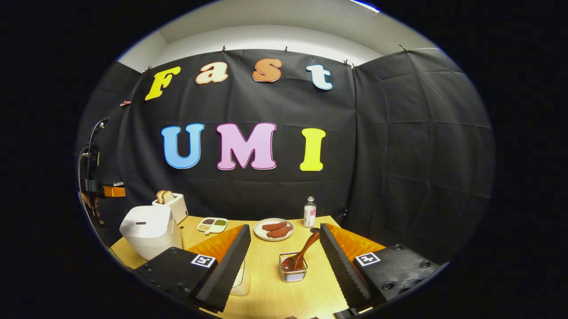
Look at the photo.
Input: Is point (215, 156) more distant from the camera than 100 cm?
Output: no
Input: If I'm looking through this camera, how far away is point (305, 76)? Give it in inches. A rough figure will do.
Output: ~34 in
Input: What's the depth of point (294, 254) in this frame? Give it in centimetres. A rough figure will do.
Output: ~45 cm
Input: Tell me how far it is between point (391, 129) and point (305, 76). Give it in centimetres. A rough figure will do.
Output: ~73 cm
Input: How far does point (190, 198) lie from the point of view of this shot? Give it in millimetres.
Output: ~745 mm
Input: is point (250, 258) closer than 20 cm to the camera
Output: no
